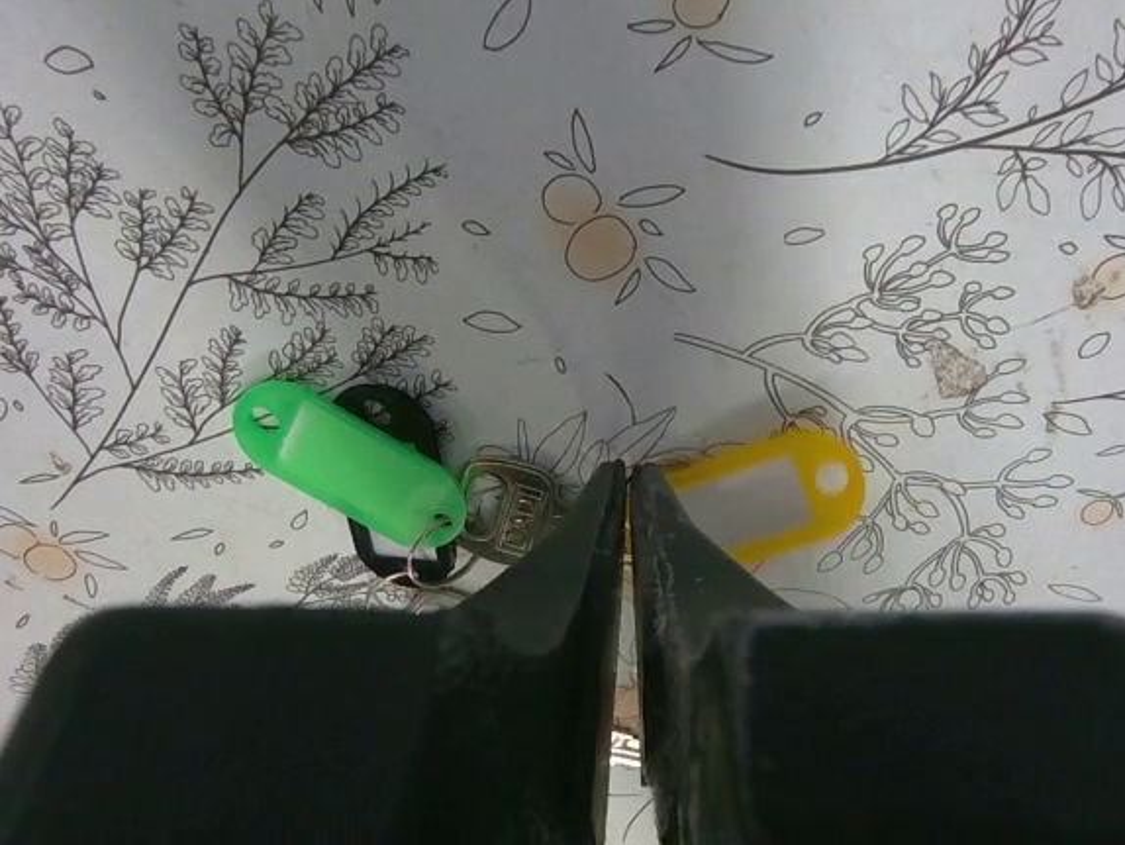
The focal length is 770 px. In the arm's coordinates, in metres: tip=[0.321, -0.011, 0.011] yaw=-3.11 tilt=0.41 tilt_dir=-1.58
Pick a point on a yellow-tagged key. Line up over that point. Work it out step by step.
Yellow-tagged key: at (773, 497)
Spot straight below the gripper: (630, 461)
Gap right in the image: about 0.028 m
Gap up in the image: about -0.005 m
Image right, in the arm's axes = (cos(yaw), sin(yaw)) = (cos(-3.11), sin(-3.11)) = (-1.000, -0.032)
Image up, in the arm's axes = (-sin(yaw), cos(yaw)) = (0.032, -1.000)
Move = gap right * image right + gap up * image up = 0.028 * (-1.000, -0.032) + (-0.005) * (0.032, -1.000) = (-0.028, 0.004) m
New position = tip + move = (0.321, -0.011) + (-0.028, 0.004) = (0.293, -0.007) m
Distance to move = sqrt((-0.028)^2 + 0.004^2) = 0.028 m
Lined up before moving (within 0.02 m)? 0.028 >= 0.02, so no
